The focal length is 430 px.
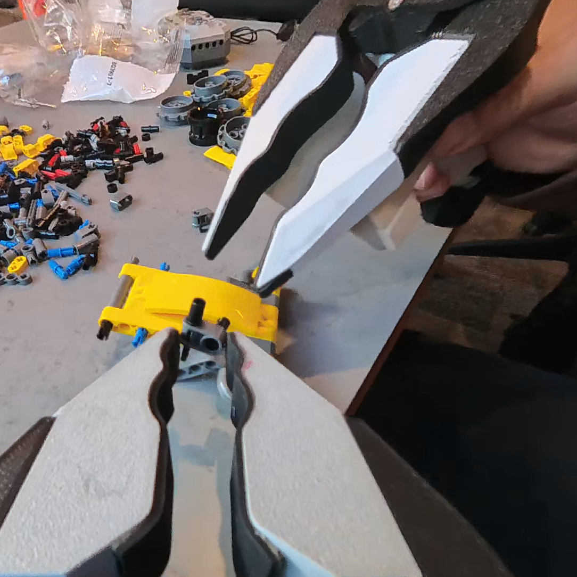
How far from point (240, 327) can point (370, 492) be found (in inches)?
4.73

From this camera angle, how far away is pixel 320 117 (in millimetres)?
210

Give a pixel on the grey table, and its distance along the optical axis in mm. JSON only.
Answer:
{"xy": [25, 362], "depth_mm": 192}

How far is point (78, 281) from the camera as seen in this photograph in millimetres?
243

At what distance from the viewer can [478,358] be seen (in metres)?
0.353

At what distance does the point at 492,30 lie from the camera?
17.0cm

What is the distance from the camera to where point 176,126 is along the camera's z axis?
41.6cm

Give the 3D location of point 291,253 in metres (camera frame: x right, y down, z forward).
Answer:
(-0.001, -0.011, 0.172)

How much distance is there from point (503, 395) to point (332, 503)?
0.276 meters

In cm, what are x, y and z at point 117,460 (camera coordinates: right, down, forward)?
(-3.3, 3.3, 7.4)

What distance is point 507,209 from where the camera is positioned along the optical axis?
5.442ft

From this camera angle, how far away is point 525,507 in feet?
0.812

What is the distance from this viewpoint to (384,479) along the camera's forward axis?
0.259 feet
